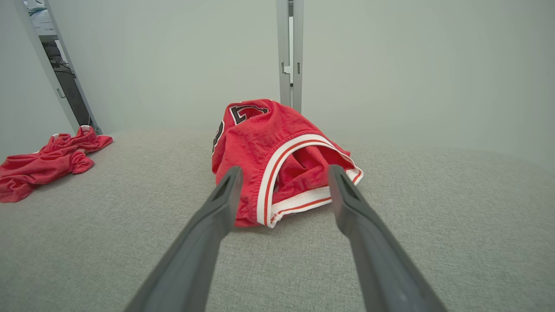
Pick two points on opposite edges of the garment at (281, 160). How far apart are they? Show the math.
True span ~ 15.7 cm
Edges: (255, 100), (304, 210)
Apparent span = sqrt((304 - 255)**2 + (210 - 100)**2) = 120 px
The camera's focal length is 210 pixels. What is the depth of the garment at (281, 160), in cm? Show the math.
Distance = focal length * true span / apparent span = 210 * 15.7 / 120 = 27.5 cm
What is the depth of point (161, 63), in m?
0.834
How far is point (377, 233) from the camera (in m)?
0.069
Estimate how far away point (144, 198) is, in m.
0.314
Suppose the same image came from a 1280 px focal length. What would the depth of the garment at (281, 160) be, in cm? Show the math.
Distance = focal length * true span / apparent span = 1280 * 15.7 / 120 = 167.5 cm
